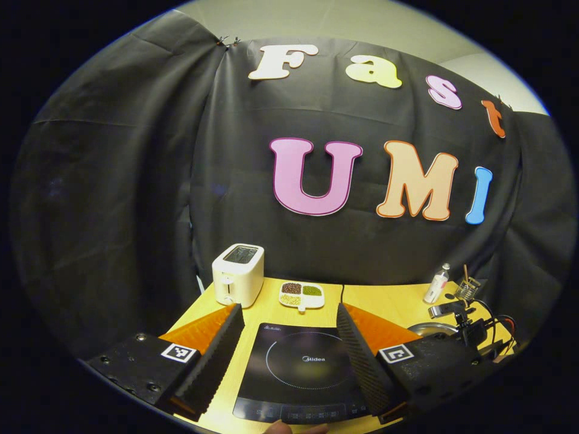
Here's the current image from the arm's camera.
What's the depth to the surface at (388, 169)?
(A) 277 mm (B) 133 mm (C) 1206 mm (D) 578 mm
D
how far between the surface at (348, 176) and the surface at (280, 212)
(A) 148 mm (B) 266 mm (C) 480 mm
B
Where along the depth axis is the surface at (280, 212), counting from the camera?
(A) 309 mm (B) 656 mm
B
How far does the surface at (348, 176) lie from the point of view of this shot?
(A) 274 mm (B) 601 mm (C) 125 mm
B
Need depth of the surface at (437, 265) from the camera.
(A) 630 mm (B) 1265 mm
A
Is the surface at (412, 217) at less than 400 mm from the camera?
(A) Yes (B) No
B
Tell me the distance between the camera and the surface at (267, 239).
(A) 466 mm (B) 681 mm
B
